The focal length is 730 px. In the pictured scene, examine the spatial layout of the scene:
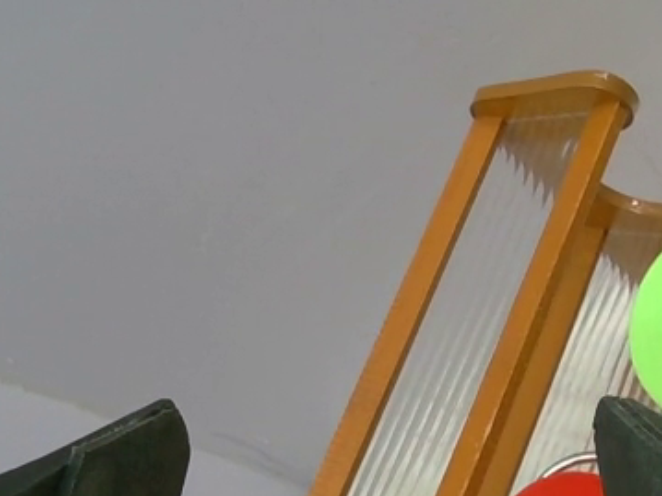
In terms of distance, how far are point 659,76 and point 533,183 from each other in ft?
0.82

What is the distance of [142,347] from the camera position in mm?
662

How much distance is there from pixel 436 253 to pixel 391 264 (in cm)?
23.2

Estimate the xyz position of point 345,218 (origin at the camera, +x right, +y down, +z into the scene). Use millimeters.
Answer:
(14, -24, 612)

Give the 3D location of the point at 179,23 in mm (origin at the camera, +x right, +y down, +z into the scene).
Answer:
(-95, -143, 494)

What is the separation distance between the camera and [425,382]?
0.38m

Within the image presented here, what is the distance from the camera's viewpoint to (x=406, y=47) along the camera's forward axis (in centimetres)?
52.8

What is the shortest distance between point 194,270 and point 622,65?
0.38m

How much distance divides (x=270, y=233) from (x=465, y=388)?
0.29 metres

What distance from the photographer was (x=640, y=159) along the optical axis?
2.034ft

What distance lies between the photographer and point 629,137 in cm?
60.5

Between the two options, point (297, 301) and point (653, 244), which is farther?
point (297, 301)

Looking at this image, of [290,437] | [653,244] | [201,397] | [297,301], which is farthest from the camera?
[290,437]

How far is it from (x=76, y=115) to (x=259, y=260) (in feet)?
0.59

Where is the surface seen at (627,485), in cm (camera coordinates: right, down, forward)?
(5.2, 4.2, 11.9)

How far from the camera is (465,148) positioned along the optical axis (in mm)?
444

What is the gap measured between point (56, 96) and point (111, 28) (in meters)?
0.06

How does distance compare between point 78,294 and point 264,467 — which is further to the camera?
point 264,467

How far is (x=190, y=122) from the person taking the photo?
1.766 ft

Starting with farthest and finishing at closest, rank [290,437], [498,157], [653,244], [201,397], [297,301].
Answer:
1. [290,437]
2. [201,397]
3. [297,301]
4. [653,244]
5. [498,157]

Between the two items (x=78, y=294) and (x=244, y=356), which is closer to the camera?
(x=78, y=294)

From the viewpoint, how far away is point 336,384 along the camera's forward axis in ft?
2.42

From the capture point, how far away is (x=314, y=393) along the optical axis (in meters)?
0.74
